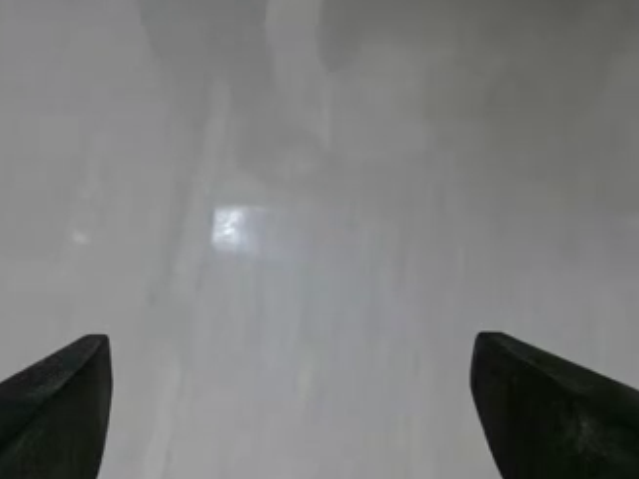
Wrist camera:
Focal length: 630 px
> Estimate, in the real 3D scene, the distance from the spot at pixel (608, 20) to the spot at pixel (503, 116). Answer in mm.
97 mm
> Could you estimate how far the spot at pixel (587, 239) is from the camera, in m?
0.312 m
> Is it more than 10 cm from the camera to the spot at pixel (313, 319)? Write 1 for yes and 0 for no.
1
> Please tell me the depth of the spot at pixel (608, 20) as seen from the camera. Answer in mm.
384 mm
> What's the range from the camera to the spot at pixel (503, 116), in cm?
34.8 cm
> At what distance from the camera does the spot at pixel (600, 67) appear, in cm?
36.5 cm
